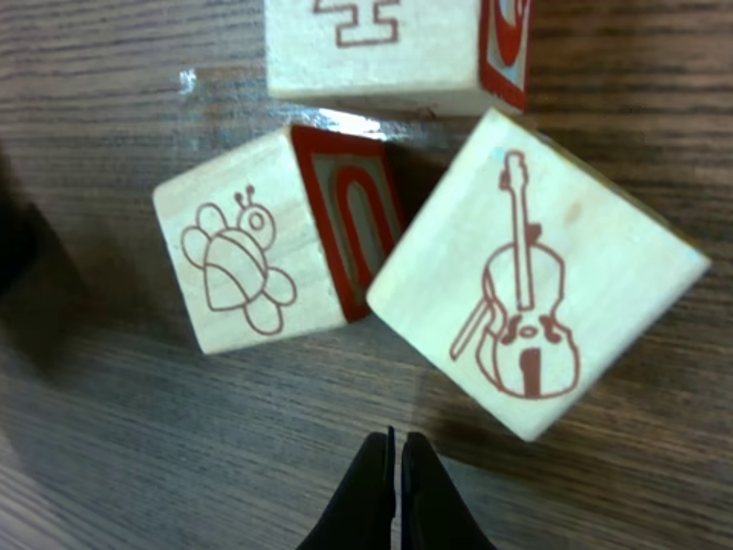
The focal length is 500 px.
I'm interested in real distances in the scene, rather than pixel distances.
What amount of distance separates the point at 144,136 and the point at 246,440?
8.0 cm

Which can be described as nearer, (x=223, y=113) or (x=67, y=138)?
(x=223, y=113)

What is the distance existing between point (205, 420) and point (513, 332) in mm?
103

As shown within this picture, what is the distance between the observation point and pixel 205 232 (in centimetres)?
7.9

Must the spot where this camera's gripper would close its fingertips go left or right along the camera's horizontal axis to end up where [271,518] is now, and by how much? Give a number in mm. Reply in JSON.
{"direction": "left", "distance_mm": 30}

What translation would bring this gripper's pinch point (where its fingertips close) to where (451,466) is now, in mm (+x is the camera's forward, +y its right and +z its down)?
(7, 12, 5)

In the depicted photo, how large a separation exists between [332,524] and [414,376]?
0.145ft

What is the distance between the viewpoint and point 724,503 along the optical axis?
7.8 centimetres

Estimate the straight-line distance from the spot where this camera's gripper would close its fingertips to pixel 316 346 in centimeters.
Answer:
3.0

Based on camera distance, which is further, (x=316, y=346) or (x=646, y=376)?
(x=316, y=346)

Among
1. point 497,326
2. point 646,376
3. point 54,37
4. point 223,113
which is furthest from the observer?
point 54,37

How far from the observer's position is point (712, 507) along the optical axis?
0.08 meters

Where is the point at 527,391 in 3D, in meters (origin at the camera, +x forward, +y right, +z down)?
(0.059, 0.020, 0.014)

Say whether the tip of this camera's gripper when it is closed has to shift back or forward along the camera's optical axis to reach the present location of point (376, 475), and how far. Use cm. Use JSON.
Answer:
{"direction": "back", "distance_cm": 2.1}

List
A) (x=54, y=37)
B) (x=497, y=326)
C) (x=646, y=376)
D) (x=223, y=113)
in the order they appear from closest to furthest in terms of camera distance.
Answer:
(x=497, y=326), (x=646, y=376), (x=223, y=113), (x=54, y=37)

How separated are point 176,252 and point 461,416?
0.06 meters

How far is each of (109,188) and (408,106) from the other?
9.7 centimetres

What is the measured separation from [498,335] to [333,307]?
0.02m

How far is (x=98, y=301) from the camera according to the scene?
14.7 cm

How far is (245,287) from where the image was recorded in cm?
7.7

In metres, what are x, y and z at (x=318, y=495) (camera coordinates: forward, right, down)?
(0.121, -0.011, 0.053)

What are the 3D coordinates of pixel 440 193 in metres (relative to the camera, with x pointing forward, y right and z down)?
(0.060, 0.009, -0.010)

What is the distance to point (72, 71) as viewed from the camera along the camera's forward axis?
13.2cm

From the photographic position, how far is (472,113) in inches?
3.07

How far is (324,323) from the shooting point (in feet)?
0.24

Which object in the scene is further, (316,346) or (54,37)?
(54,37)

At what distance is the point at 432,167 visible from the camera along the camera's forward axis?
0.09 meters
